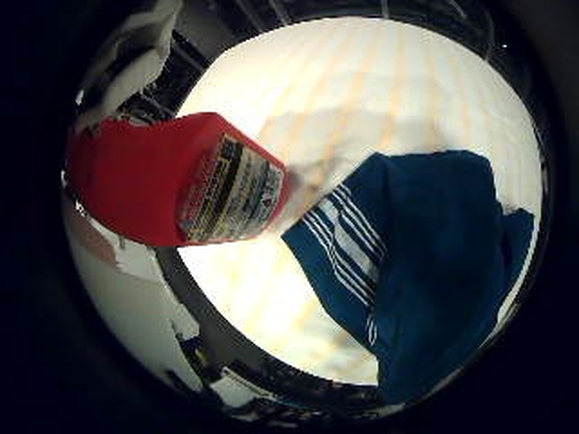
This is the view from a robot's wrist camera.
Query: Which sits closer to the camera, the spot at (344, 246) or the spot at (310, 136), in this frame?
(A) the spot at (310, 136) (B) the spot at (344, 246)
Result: B
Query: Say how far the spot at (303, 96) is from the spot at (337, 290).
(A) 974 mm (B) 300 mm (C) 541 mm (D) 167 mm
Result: B
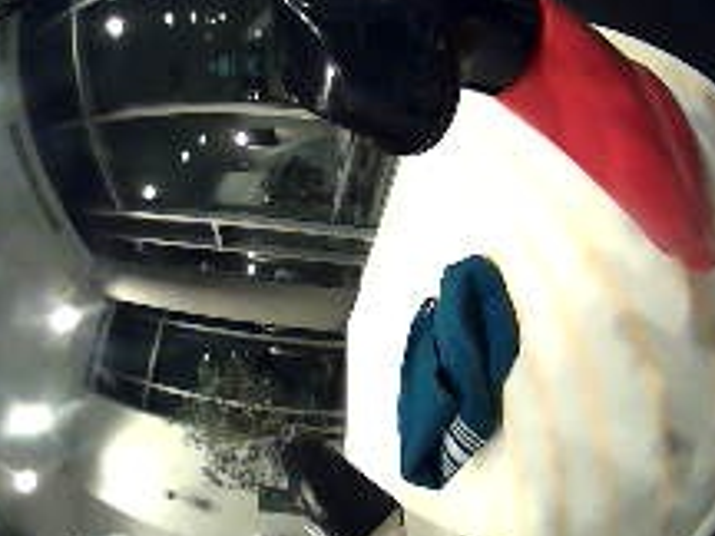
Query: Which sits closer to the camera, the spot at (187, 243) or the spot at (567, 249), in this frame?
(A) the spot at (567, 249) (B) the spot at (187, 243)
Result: A
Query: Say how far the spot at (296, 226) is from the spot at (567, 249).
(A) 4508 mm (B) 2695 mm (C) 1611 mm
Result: B
